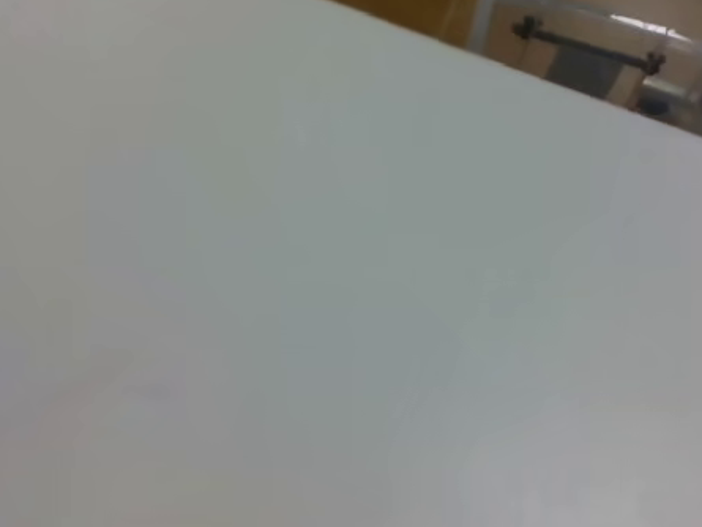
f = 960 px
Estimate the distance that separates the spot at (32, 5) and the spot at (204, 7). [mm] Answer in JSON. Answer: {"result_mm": 57}
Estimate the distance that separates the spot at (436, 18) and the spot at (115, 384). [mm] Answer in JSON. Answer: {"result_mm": 1110}
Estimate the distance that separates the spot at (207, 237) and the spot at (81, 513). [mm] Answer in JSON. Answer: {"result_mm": 87}
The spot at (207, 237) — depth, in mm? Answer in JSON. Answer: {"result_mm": 289}
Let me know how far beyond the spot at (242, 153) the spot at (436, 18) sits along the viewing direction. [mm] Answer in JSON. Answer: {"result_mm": 985}
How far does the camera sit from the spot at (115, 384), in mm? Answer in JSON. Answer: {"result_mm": 259}
